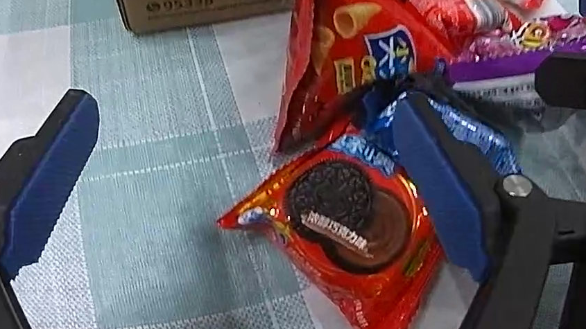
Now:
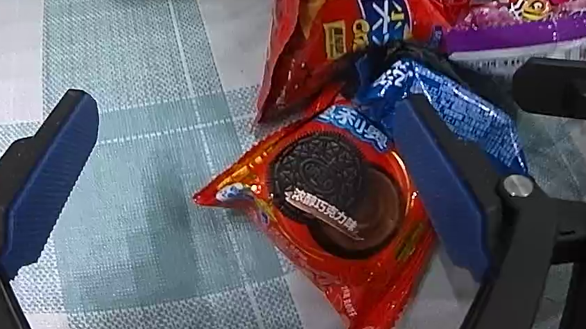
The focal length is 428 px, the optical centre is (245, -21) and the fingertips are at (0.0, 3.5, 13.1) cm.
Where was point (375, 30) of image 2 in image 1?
[382, 65]
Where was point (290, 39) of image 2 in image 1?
[304, 75]
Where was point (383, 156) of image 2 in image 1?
[391, 180]
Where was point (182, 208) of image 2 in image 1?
[206, 232]
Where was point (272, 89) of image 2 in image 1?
[288, 121]
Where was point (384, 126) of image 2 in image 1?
[391, 153]
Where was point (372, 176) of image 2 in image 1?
[380, 199]
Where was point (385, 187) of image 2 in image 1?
[393, 208]
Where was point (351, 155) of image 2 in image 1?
[361, 180]
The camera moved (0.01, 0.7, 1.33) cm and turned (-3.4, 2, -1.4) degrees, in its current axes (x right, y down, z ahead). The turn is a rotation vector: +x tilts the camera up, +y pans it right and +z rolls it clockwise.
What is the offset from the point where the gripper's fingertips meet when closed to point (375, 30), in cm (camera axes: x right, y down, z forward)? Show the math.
Match in image 1: (382, 65)
Lens distortion: too large to triangulate
Depth by eye ≈ 13.5 cm
Right of the camera ≈ 4.3 cm
Down from the camera ≈ 1.7 cm
From the fingertips = (right, down, depth) - fingertips = (4.3, 1.7, 13.5) - (0.0, 3.5, 13.1) = (4.3, -1.8, 0.4) cm
Between the fingers? maybe
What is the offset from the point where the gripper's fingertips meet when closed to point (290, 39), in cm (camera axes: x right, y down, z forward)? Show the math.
Match in image 1: (304, 75)
Lens distortion: too large to triangulate
Depth by eye ≈ 14.6 cm
Right of the camera = (x - centre x) × depth / focal length = (290 - 245) × 14.6 / 428 = 1.5 cm
Down from the camera = (y - centre y) × depth / focal length = (39 - (-21)) × 14.6 / 428 = 2.0 cm
From the fingertips = (right, down, depth) - fingertips = (1.5, 2.0, 14.6) - (0.0, 3.5, 13.1) = (1.5, -1.5, 1.5) cm
Between the fingers? no
